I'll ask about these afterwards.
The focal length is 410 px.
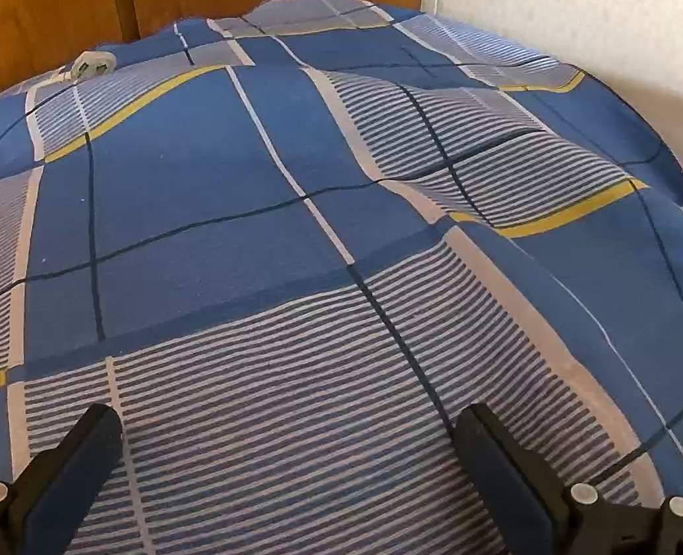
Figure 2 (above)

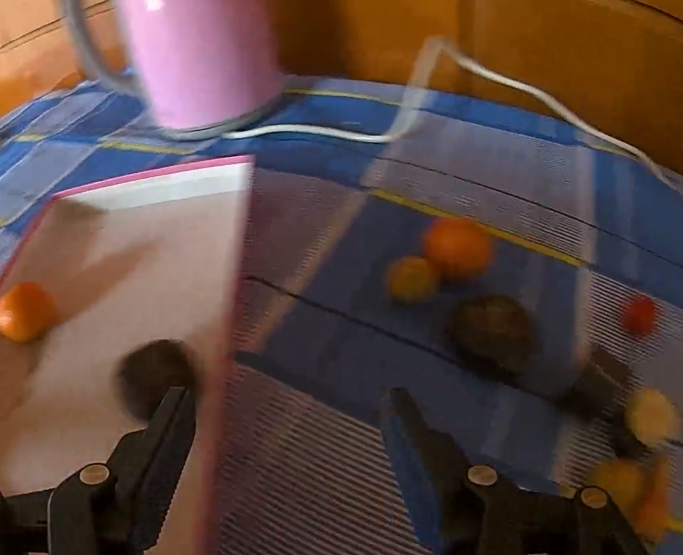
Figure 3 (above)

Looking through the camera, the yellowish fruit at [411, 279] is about 22.1 centimeters away.
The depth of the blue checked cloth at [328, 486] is 16.2 centimeters.
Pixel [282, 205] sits 29.4 centimeters from the camera.
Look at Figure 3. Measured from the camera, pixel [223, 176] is 29.5 centimeters away.
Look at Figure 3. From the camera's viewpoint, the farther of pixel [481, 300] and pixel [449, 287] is pixel [449, 287].
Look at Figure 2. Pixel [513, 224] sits 18.0 centimeters from the camera.
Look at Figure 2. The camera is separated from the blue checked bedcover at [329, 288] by 14.7 centimeters.
